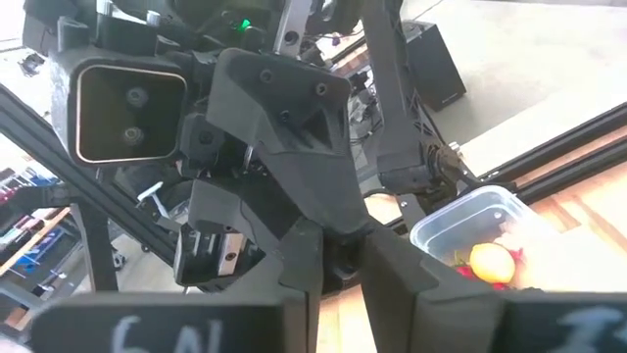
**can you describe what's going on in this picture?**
a black robot arm fills much of the view, with the dark gripper fingers of the camera's own arm along the bottom edge. to the right, a clear plastic container holding yellow and red items sits on a light wooden surface. the background is a cluttered workspace with a grey floor and shelves off to the left.

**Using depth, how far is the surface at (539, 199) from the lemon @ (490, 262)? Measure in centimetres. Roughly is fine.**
13

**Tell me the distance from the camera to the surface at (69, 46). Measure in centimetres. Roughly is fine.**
12

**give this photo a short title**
robot arm beside a clear plastic container

